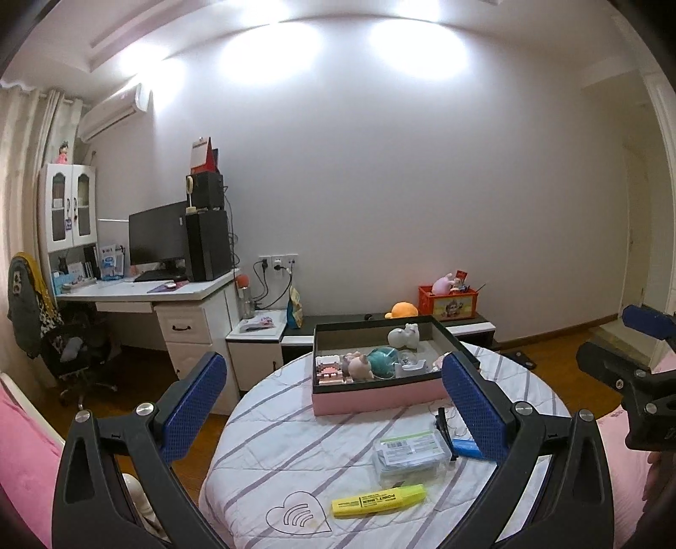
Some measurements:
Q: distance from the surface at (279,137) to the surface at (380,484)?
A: 1.64 metres.
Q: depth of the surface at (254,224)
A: 1.50 metres.
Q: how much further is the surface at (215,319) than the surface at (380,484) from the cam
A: 0.95 metres.
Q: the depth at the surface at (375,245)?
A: 1.51 metres.
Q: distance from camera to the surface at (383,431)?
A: 0.32 metres.
